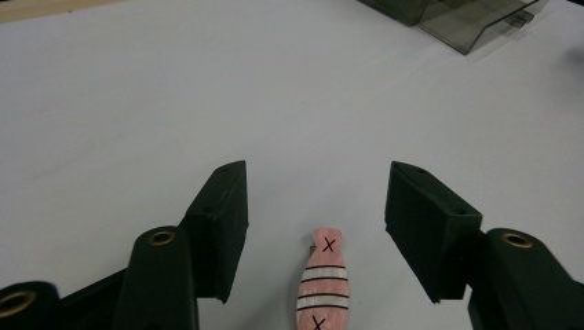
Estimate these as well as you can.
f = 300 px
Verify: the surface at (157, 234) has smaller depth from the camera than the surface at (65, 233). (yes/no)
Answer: yes
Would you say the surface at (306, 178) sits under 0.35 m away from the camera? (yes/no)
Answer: yes
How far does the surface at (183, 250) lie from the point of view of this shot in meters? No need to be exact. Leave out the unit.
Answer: 0.06
